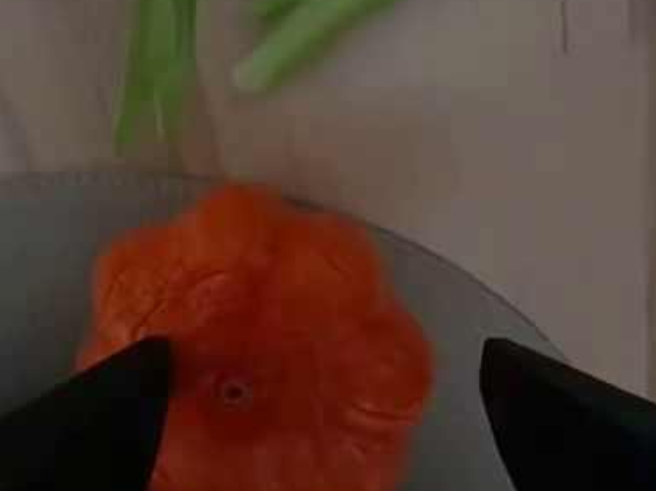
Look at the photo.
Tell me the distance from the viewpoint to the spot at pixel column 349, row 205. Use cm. 15.4 centimeters.
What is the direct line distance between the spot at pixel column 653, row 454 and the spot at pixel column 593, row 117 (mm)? 108 millimeters.
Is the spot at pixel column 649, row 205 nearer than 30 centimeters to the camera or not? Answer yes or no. Yes.
